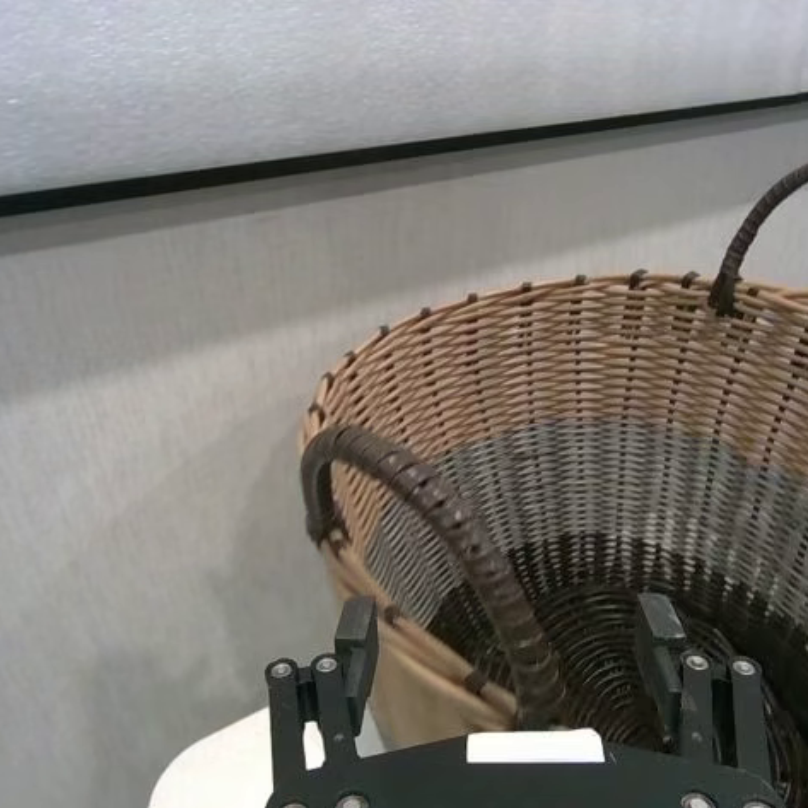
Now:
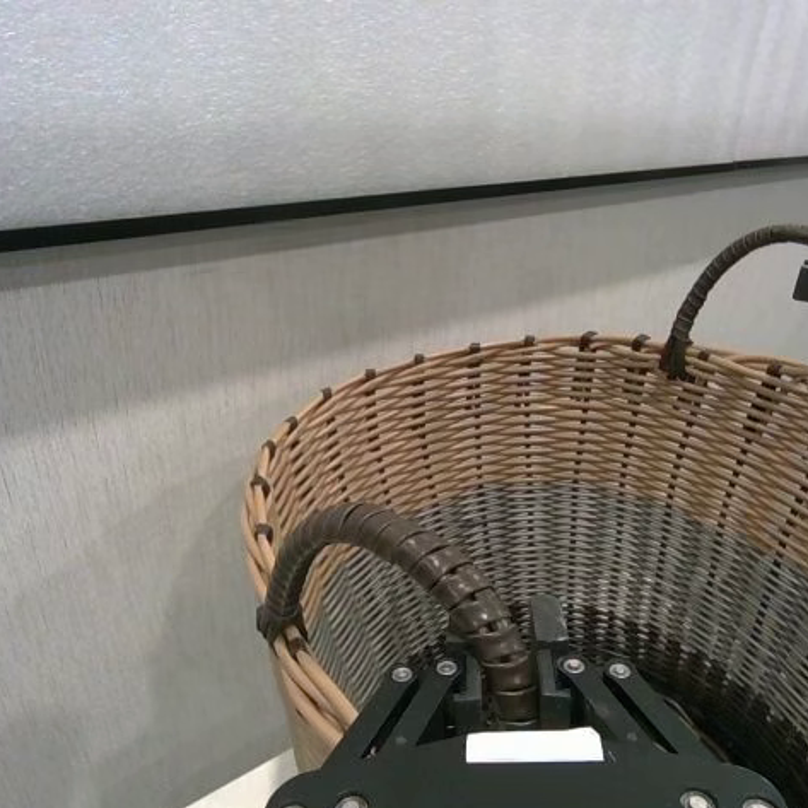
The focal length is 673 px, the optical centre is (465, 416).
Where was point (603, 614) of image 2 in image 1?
[651, 546]
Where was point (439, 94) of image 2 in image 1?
[489, 36]
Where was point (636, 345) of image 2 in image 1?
[685, 283]
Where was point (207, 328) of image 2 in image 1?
[271, 274]
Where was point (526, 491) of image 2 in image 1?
[577, 426]
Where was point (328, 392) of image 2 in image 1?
[386, 329]
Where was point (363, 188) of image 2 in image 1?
[415, 134]
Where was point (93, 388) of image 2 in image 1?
[170, 331]
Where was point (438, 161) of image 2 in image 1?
[488, 104]
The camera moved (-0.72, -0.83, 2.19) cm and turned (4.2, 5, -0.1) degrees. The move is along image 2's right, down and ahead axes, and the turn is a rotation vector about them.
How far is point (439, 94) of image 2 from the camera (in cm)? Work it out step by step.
In image 1: (489, 36)
Lens distortion: small
Without the rotation = (489, 36) rotated by (-4.2, -5, 0.1) degrees = (431, 98)
Disparity in x = 431 − 439 = -8 px, too small to triangulate
Depth ≈ 50.2 cm
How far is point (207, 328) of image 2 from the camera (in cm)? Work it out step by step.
In image 1: (271, 274)
Lens distortion: small
Without the rotation = (271, 274) rotated by (-4.2, -5, 0.1) degrees = (209, 321)
Disparity in y = 321 − 328 = -7 px, too small to triangulate
Depth ≈ 46.5 cm
